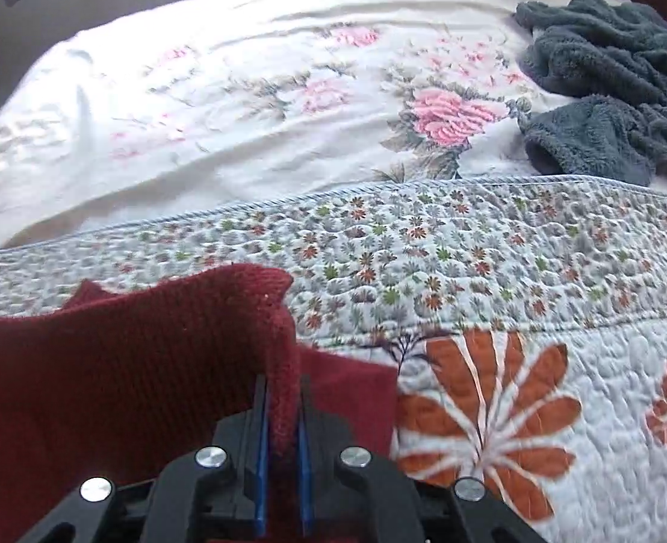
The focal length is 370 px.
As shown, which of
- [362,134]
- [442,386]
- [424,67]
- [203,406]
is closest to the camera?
[203,406]

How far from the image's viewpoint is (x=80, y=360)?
13.0 centimetres

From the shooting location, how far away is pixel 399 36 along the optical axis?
573 mm

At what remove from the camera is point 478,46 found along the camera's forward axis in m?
0.538

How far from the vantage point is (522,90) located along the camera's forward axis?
1.497 ft

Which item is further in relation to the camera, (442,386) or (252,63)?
(252,63)

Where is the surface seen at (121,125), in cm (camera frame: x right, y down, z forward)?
(-34.1, -25.1, 50.7)

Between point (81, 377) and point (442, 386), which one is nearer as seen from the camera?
point (81, 377)

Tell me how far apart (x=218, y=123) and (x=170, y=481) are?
1.680 ft

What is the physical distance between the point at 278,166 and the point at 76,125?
0.468 m

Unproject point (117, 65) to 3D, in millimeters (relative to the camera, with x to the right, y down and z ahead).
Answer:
(-475, -490, 649)

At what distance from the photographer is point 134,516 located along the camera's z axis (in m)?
0.055

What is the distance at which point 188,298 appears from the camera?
129 millimetres

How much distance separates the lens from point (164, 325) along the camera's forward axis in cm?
12.9

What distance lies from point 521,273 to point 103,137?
61.7 centimetres

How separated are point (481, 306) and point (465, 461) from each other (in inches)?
4.83

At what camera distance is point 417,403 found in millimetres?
248

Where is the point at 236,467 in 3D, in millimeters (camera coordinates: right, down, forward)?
(-21, 43, 71)

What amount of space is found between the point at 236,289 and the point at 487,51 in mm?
644

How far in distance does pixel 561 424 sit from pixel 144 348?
286 mm

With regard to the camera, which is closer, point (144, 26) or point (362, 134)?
point (362, 134)

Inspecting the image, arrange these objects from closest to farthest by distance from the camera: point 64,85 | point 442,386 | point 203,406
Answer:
1. point 203,406
2. point 442,386
3. point 64,85

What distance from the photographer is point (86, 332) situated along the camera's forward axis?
12.8cm
